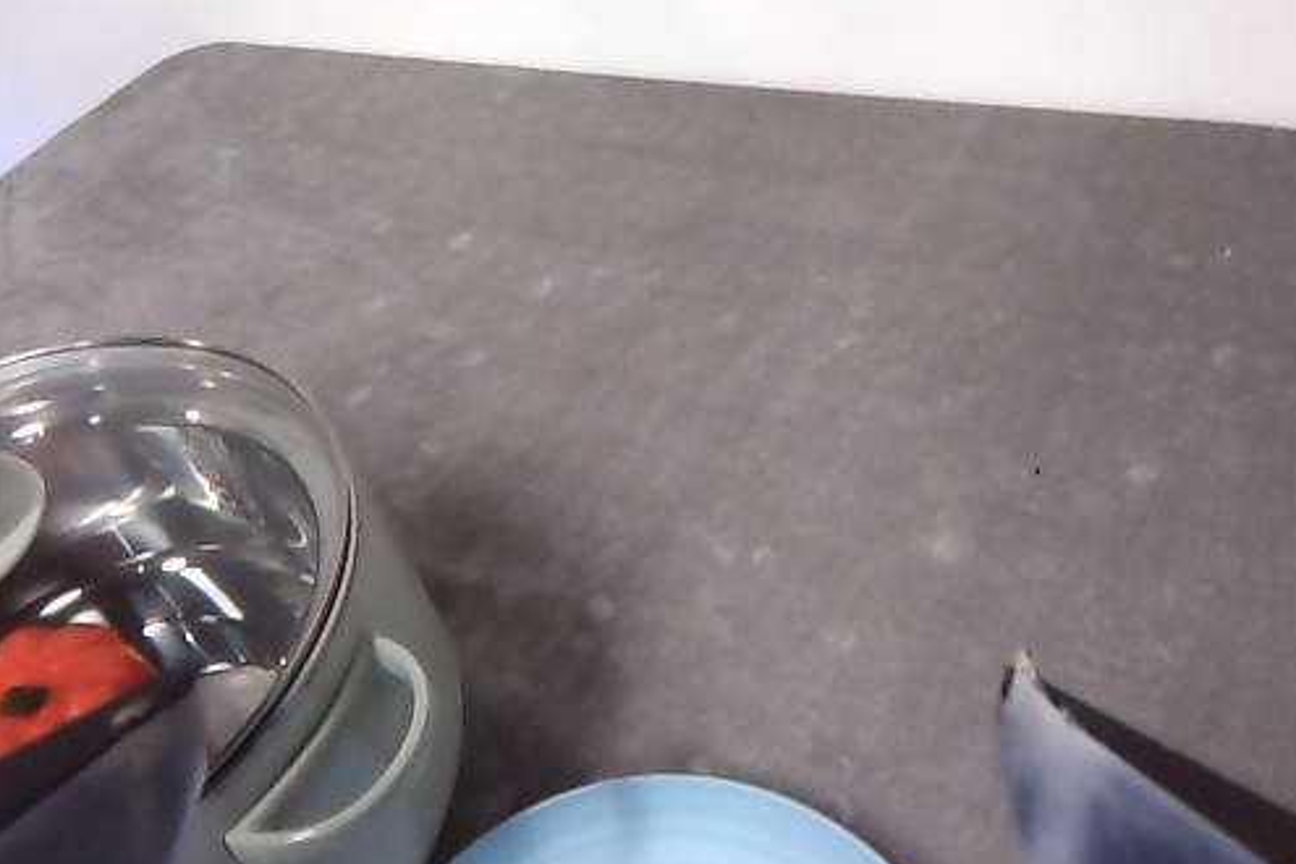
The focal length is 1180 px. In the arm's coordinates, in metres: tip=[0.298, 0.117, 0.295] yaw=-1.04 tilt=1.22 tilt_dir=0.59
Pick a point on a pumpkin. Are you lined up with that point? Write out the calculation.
Pumpkin: pixel (32, 689)
Going straight down, the gripper lands: below the image
Error right in the image ≈ -0.209 m
Error up in the image ≈ 0.155 m
Image right, in the arm's axes = (cos(yaw), sin(yaw)) = (cos(-1.04), sin(-1.04)) = (0.506, -0.862)
Image up, in the arm's axes = (-sin(yaw), cos(yaw)) = (0.862, 0.506)
Move = error right × image right + error up × image up = -0.209 × (0.506, -0.862) + 0.155 × (0.862, 0.506) = (0.028, 0.259) m
New position = tip + move = (0.298, 0.117) + (0.028, 0.259) = (0.326, 0.376) m
Length of the move = √(0.028² + 0.259²) = 0.261 m
Lined up (within 0.02 m)? 0.261 ≥ 0.02, so no
